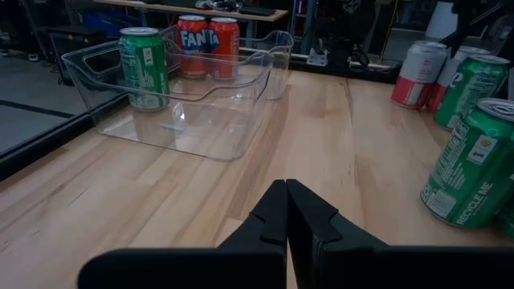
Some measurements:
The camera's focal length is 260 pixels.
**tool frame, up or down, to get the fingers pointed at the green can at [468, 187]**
down

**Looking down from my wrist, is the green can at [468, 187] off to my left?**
no

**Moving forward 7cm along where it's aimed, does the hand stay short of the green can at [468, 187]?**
yes

